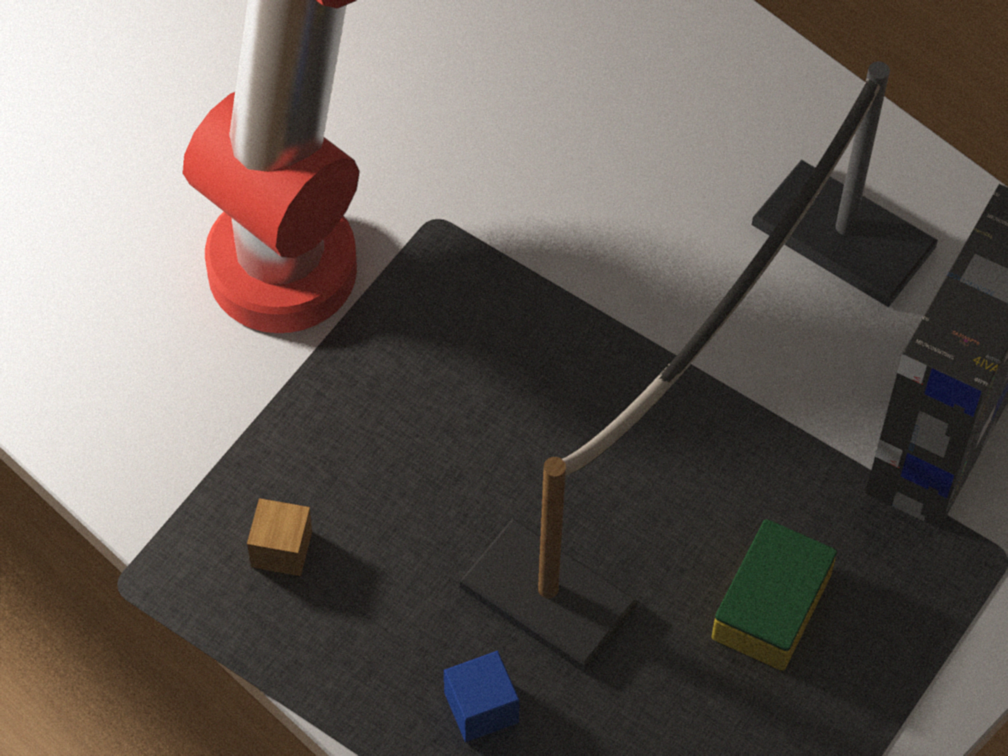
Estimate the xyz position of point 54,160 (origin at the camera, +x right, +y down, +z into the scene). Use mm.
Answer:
(-357, -172, 2101)

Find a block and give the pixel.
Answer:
[280,537]

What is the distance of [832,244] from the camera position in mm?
2047

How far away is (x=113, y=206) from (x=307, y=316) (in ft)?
0.64

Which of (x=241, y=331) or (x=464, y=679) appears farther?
(x=241, y=331)

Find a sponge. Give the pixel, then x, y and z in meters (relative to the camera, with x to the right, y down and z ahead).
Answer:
(774, 594), at (0.190, 0.152, 1.868)

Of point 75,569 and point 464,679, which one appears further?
point 75,569

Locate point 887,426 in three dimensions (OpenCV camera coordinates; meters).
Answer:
(0.270, 0.034, 1.864)

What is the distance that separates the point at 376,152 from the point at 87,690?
2.395ft

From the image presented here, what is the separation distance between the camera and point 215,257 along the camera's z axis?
2.01 m

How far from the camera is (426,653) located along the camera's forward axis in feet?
6.18

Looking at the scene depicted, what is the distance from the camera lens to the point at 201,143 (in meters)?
1.91

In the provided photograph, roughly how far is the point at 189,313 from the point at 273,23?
12.55 inches

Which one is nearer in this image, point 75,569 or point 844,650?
point 844,650

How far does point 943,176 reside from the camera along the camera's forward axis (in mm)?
2101

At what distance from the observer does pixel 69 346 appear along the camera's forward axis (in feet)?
6.61

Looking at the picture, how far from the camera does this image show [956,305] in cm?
180.2

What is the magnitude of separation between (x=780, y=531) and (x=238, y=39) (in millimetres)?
628

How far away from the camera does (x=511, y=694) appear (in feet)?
5.99
